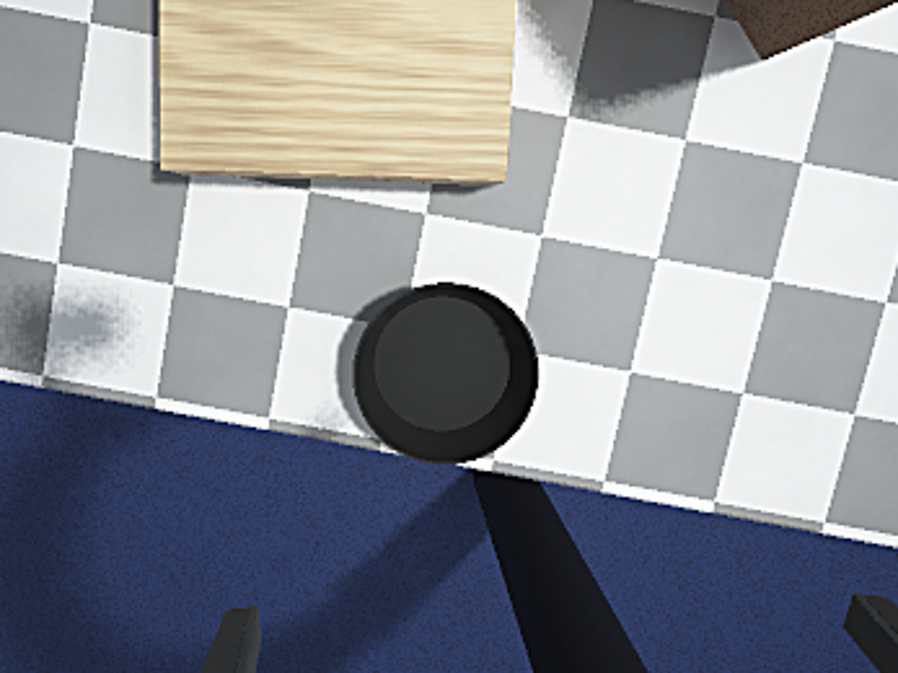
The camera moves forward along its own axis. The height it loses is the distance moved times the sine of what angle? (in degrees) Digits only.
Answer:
79
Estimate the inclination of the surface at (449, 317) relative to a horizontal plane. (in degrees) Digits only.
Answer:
0
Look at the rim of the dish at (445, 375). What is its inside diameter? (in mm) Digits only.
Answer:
86
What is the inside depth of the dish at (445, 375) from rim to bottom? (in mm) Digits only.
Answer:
24
